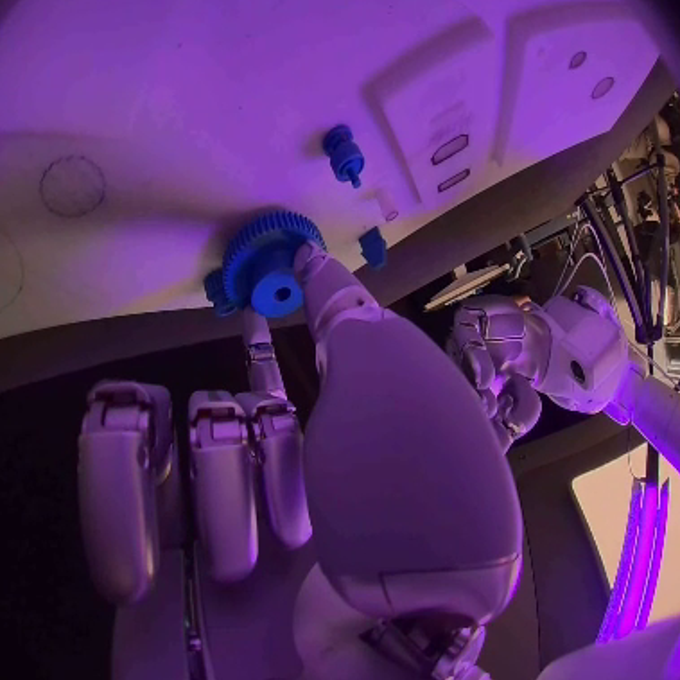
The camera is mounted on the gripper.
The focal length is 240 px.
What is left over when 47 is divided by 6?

The remainder is 5, since 6 times 7 is 42.

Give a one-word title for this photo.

Robotics

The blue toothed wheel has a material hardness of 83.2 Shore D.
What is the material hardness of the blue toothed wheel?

83.2 Shore D

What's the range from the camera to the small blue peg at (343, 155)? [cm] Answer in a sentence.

The distance between the camera and the small blue peg at (343, 155) comes out to 8.9 centimetres.

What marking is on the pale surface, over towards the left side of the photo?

There is a thin, dark circle drawn on it.

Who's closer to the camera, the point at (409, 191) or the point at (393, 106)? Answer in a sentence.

Between the point at (409, 191) and the point at (393, 106), the one more in the foreground is the point at (393, 106).

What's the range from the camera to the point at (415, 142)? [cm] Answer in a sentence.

The depth of the point at (415, 142) is 10.2 centimetres.

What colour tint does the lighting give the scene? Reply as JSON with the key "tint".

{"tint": "purple"}

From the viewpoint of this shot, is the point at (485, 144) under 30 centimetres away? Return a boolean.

True

